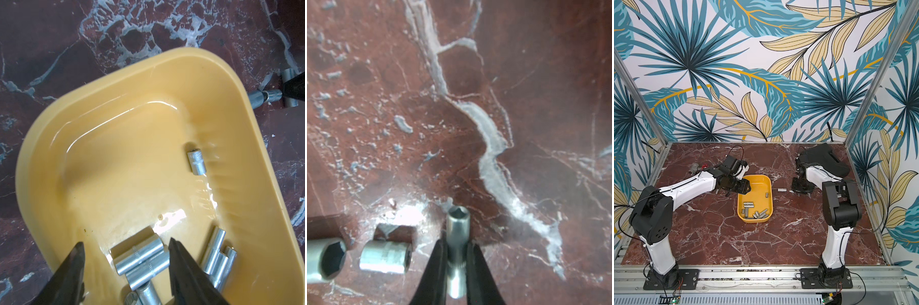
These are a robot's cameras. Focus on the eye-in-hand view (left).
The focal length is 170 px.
With the gripper as reference, the lone short socket seen at column 197, row 162 sits to the right.
Relative to the camera, the lone short socket seen at column 197, row 162 sits at a depth of 17.7 centimeters.
